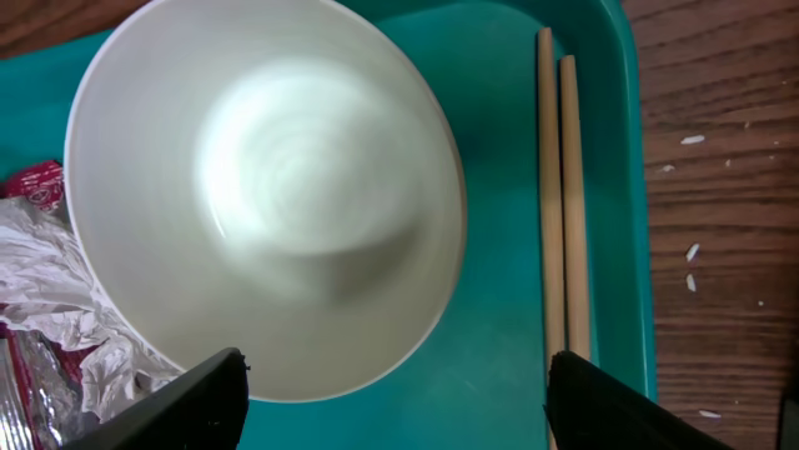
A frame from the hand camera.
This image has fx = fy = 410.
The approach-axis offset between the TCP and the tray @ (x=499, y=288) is 2.3 inches.
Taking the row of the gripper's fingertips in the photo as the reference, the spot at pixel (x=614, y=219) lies above it.
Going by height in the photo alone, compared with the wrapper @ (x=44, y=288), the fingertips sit lower.
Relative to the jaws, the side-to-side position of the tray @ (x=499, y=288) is 1.6 inches right.
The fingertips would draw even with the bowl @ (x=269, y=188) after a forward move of 2.7 inches.
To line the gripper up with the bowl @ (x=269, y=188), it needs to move 1.9 inches left.
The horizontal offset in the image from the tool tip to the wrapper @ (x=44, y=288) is 4.5 inches left.
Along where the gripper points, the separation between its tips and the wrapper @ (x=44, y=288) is 1.4 inches.
